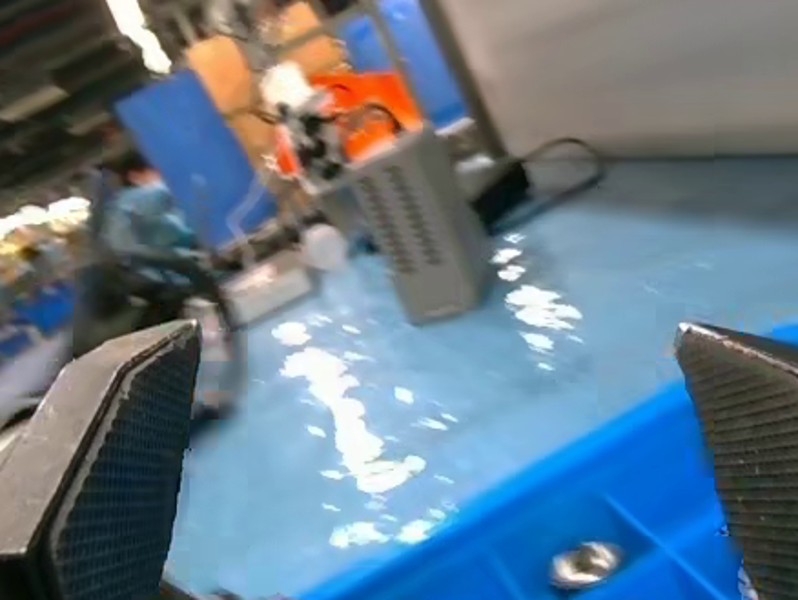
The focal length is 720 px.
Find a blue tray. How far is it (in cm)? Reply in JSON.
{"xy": [565, 496], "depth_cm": 30.2}
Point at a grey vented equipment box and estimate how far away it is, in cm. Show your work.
Pixel: (423, 223)
Opposite edges: (385, 150), (466, 309)
Size in pixels = sqrt((466 - 385)^2 + (309 - 150)^2) = 178 px
Actual size: about 17.4 cm
Depth = focal length * actual size / size in pixels = 720 * 17.4 / 178 = 70.4 cm
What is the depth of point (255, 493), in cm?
53.9
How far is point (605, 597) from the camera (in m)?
0.254
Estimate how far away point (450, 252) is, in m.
0.684
